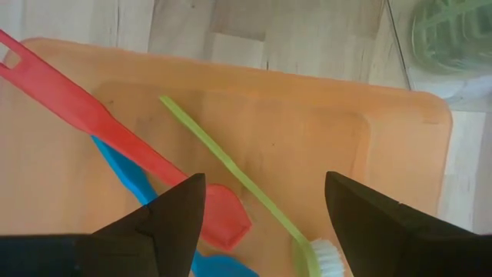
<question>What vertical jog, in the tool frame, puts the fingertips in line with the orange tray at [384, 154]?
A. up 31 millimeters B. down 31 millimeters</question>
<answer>B. down 31 millimeters</answer>
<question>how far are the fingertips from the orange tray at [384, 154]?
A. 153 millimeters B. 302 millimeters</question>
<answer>A. 153 millimeters</answer>
